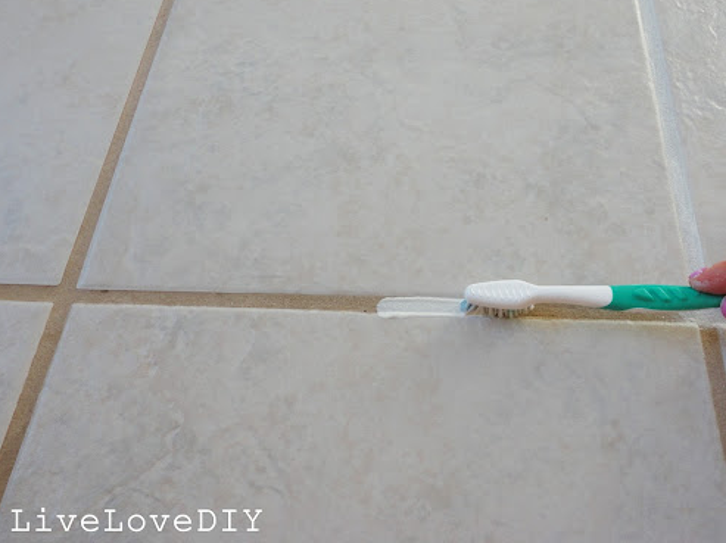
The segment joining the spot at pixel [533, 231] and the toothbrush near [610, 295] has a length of 5.5 cm.
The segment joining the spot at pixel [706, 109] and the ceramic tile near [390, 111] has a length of 17.7 cm.
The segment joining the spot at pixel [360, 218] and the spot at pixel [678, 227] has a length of 16.5 cm.
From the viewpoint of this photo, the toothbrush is 45.7 cm away.
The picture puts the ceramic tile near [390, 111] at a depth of 52.9 cm.
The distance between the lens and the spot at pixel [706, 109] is 53.0 cm.
